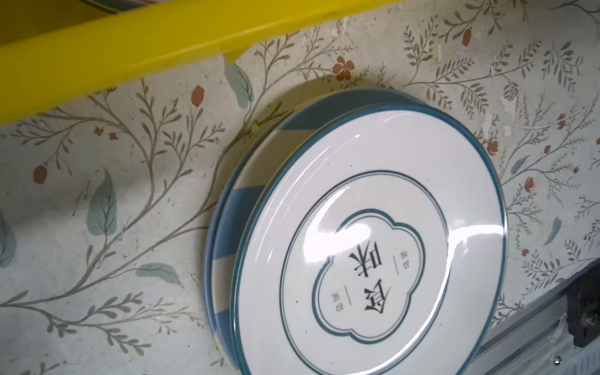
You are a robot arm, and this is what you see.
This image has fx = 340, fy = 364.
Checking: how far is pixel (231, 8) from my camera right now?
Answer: 8.8 centimeters
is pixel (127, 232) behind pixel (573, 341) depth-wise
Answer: no
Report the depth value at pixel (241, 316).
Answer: 16.9 centimeters
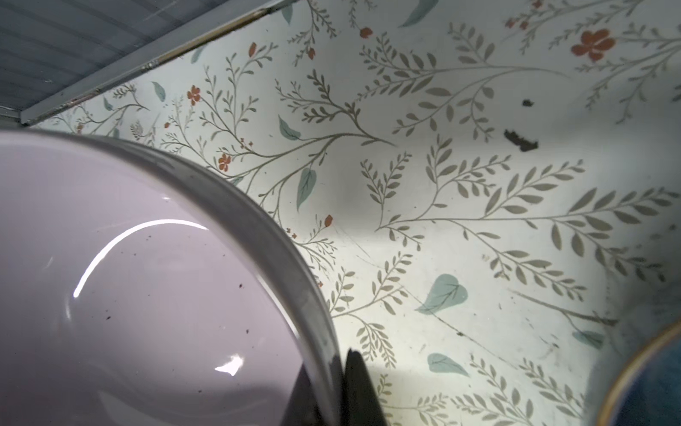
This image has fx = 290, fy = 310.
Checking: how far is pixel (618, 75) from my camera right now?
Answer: 13.8 centimeters
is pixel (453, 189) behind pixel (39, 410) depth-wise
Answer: yes
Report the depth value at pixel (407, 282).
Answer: 18.7 centimeters
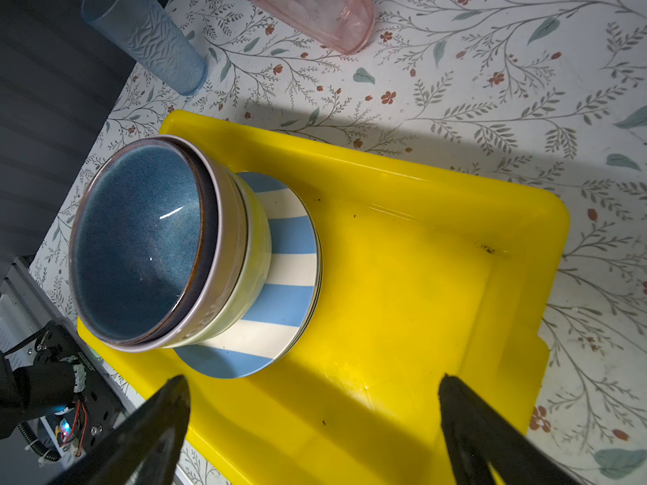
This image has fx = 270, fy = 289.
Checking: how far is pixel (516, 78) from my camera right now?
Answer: 27.3 centimeters
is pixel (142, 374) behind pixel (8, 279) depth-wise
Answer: no
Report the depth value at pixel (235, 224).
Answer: 18.9 centimeters
